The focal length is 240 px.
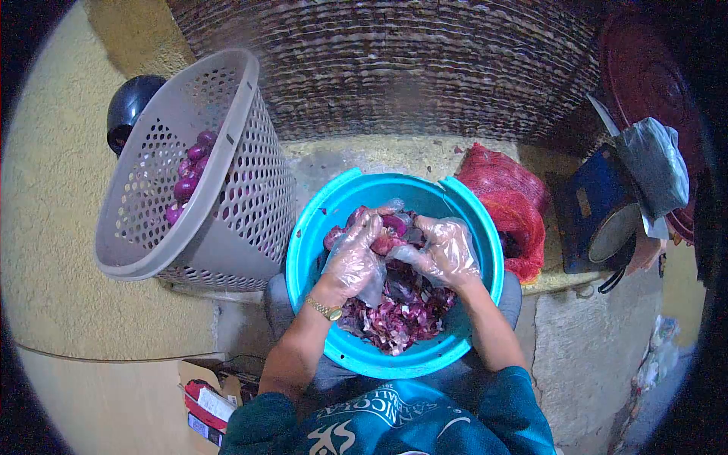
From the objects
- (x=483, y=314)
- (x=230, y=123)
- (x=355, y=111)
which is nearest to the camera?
(x=230, y=123)

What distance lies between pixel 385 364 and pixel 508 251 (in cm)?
35.6

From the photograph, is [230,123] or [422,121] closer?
[230,123]

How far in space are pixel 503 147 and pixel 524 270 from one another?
0.471 m

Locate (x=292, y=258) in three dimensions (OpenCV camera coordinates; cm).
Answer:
(-11.1, 5.4, 40.4)

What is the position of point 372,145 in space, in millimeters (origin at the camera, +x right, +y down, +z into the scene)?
(52, -254, 691)

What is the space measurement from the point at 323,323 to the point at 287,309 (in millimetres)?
85

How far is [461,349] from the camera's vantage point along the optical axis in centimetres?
34.6

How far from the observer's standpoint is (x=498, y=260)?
1.233 feet

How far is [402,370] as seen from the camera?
34.5 centimetres

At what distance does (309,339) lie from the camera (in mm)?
331

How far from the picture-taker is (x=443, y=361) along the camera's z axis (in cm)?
34.2

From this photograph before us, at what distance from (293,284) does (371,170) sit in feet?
1.340

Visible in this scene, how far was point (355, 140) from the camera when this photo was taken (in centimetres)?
70.6

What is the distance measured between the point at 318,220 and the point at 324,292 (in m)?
0.171

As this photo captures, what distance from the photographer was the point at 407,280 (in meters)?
0.422

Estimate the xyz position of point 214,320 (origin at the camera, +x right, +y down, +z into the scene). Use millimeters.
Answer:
(-625, 408, 845)

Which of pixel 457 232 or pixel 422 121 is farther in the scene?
pixel 422 121

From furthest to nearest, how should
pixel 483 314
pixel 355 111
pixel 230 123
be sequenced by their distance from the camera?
1. pixel 355 111
2. pixel 483 314
3. pixel 230 123

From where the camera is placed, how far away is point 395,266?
1.404 ft

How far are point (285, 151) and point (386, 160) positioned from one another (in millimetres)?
329

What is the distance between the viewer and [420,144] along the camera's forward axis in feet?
2.237
